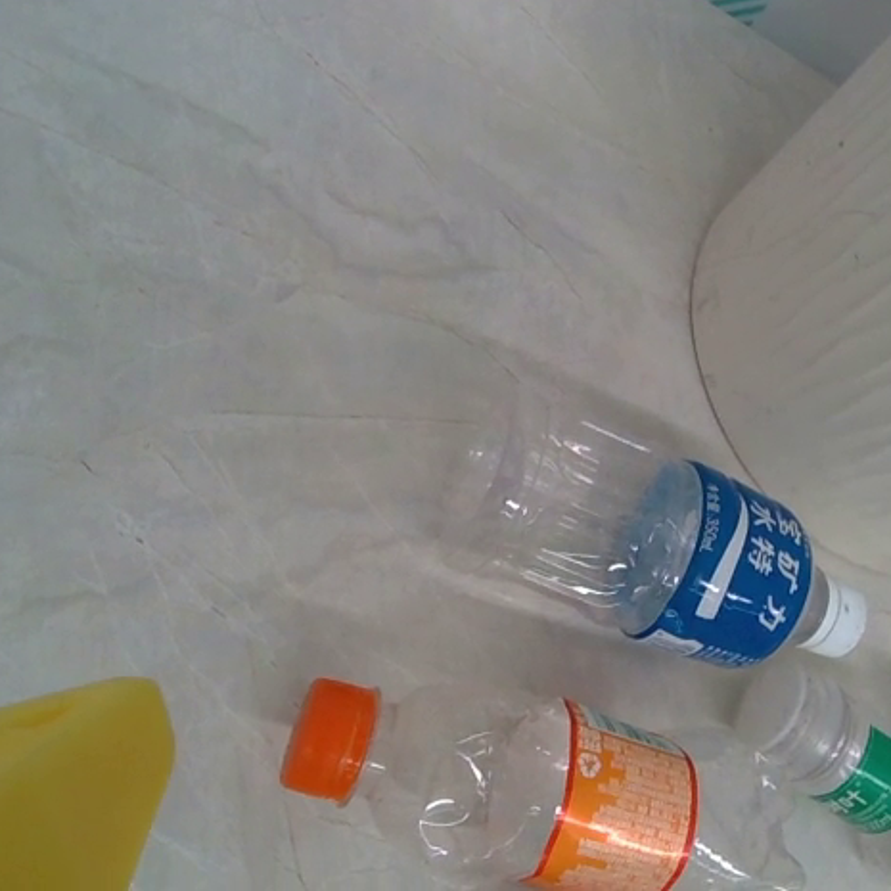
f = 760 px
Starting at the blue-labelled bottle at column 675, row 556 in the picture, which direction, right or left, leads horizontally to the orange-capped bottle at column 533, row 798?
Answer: left
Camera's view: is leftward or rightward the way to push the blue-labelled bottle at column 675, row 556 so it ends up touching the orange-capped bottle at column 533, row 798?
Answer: leftward
